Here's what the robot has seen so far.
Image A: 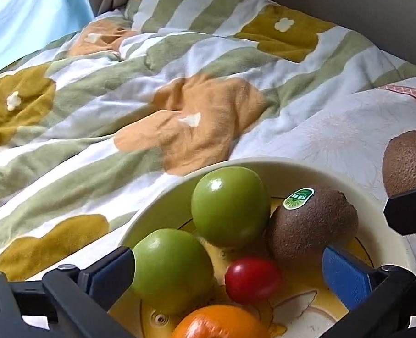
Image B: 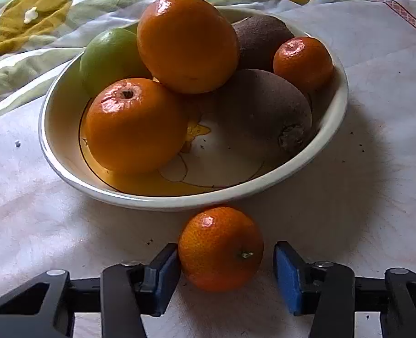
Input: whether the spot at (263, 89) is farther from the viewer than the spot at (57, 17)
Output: No
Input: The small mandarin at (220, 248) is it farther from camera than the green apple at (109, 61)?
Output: No
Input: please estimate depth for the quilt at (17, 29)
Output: About 74.2 centimeters
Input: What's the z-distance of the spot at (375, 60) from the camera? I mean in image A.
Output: About 59.0 centimeters
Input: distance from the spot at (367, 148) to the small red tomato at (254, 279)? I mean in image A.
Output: About 17.2 centimeters
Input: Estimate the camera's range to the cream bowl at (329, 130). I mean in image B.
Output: About 16.7 centimeters
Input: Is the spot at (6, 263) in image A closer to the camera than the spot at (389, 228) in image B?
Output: No
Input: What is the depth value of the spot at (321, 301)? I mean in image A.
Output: About 20.3 centimeters
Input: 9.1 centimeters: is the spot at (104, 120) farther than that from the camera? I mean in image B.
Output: Yes
